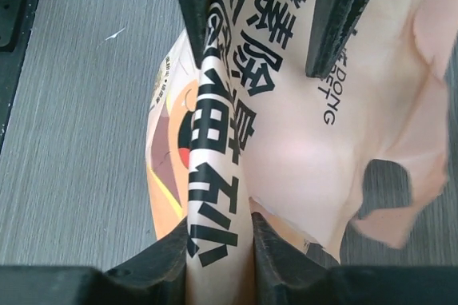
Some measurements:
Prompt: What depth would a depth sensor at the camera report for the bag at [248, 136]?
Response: Roughly 132 mm.

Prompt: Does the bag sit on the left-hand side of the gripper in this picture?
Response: No.

